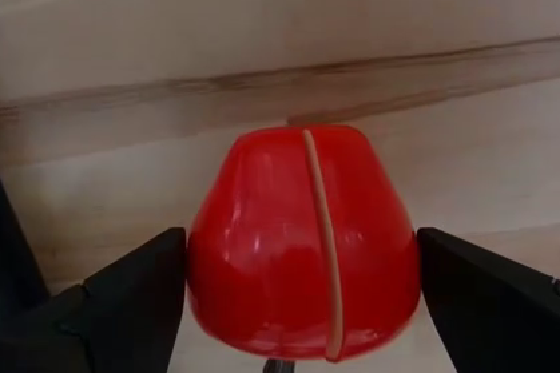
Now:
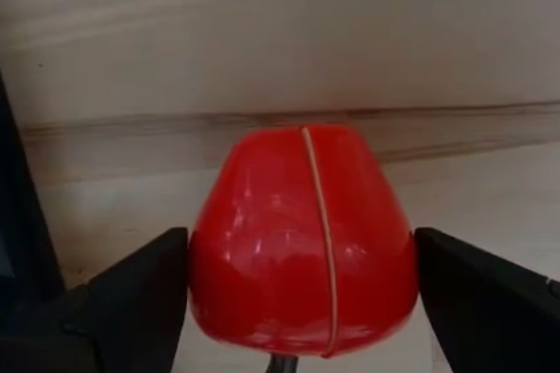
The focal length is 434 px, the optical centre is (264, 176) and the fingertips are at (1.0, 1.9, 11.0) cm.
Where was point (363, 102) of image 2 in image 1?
[335, 57]
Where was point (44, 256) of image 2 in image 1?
[13, 239]
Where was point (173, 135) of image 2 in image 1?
[134, 106]
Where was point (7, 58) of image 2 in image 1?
out of view
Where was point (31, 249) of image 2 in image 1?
out of view
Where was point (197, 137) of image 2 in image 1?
[159, 105]
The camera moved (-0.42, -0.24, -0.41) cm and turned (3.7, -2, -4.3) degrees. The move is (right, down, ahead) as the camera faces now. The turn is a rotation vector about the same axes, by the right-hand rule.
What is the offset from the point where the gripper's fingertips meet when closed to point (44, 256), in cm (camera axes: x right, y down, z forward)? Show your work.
In image 1: (13, 239)
Lens distortion: small
Corrected for the turn = (13, 239) rotated by (-3.7, 2, 4.3) degrees = (25, 248)
Shift in x = 25 - 44 = -19 px
Pixels from centre = 25 - 264 = -239 px
Depth = (focal length · move right - pixels from centre · move ahead) / shift = (434 · (-0.42) - (-239) · (-0.41)) / (-19) = (-182.28 - 97.99) / (-19) = -280.27 / (-19) = 14.8 cm
Right of the camera = (x - centre x) · depth / focal length = (44 - 264) · 14.8 / 434 = -7.5 cm
Down from the camera = (y - centre y) · depth / focal length = (256 - 176) · 14.8 / 434 = 2.7 cm
Offset = (right, down, depth) - fingertips = (-7.5, 2.7, 14.8) - (1.0, 1.9, 11.0) = (-8.5, 0.8, 3.8) cm
Would the fingertips close on that exact spot? no
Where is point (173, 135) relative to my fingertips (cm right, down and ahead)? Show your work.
In image 1: (134, 106)
Lens distortion: small
Corrected for the turn = (134, 106) rotated by (-3.7, 2, 4.3) degrees = (156, 126)
Shift in x = 156 - 173 = -17 px
Pixels from centre = 156 - 264 = -108 px
Depth = (focal length · move right - pixels from centre · move ahead) / shift = (434 · (-0.42) - (-108) · (-0.41)) / (-17) = (-182.28 - 44.28) / (-17) = -226.56 / (-17) = 13.3 cm
Right of the camera = (x - centre x) · depth / focal length = (173 - 264) · 13.3 / 434 = -2.8 cm
Down from the camera = (y - centre y) · depth / focal length = (135 - 176) · 13.3 / 434 = -1.3 cm
Offset = (right, down, depth) - fingertips = (-2.8, -1.3, 13.3) - (1.0, 1.9, 11.0) = (-3.8, -3.2, 2.3) cm
Would the fingertips close on that exact spot? no
